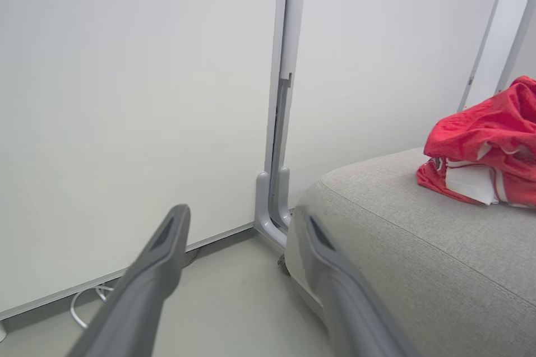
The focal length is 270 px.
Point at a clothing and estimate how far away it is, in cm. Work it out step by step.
Position in the image: (503, 145)
Endpoints: (488, 204), (510, 85)
Span in pixels = √((510 − 488)² + (204 − 85)²) = 121 px
Real span ≈ 16.6 cm
Distance = focal length × real span ÷ span in pixels = 270 × 16.6 ÷ 121 = 37.0 cm
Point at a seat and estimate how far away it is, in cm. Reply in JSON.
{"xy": [453, 269], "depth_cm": 32.9}
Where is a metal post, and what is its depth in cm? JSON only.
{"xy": [279, 112], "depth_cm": 73.3}
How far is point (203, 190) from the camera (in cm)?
69.4
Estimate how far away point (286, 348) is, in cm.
57.4
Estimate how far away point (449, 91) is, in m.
1.18
